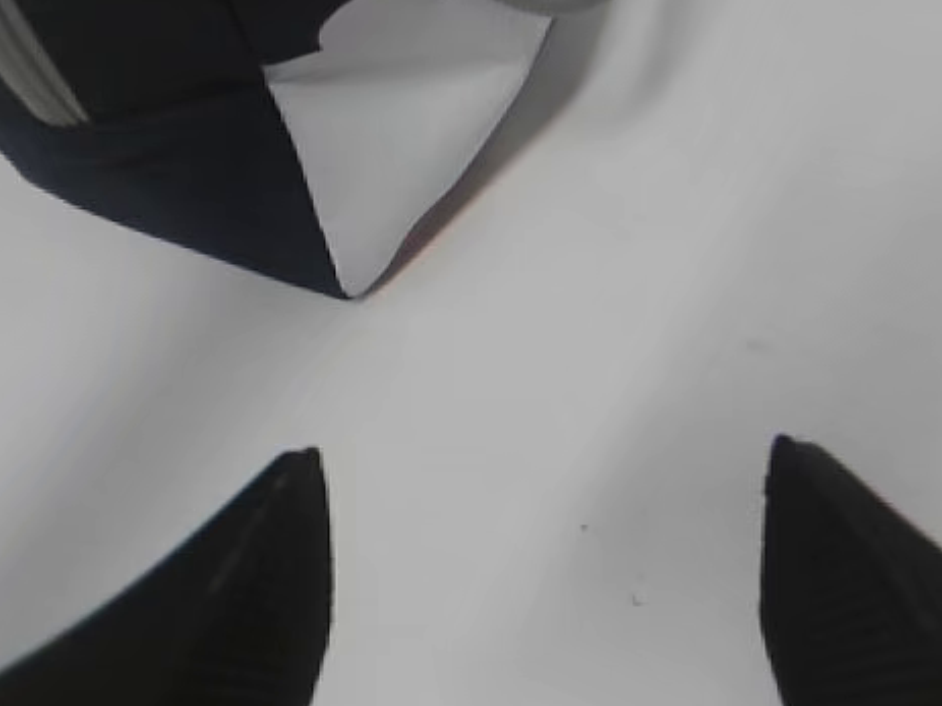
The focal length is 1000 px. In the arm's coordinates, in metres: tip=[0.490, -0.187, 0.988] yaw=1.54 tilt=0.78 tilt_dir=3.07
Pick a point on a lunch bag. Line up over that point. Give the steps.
Lunch bag: at (145, 60)
Going straight down, the gripper lands at: (508, 617)
Offset right in the picture ≈ -0.095 m
Offset up in the picture ≈ 0.131 m
Picture right, in the arm's axes = (cos(yaw), sin(yaw)) = (cos(1.54), sin(1.54)) = (0.031, 1.000)
Picture up, in the arm's axes = (-sin(yaw), cos(yaw)) = (-1.000, 0.031)
Move = offset right * picture right + offset up * picture up = -0.095 * (0.031, 1.000) + 0.131 * (-1.000, 0.031) = (-0.134, -0.091) m
Goal = tip + move = (0.490, -0.187) + (-0.134, -0.091) = (0.356, -0.278) m
Distance to move = sqrt((-0.134)^2 + (-0.091)^2) = 0.162 m
Lined up to begin with (within 0.02 m)? 0.162 >= 0.02, so no
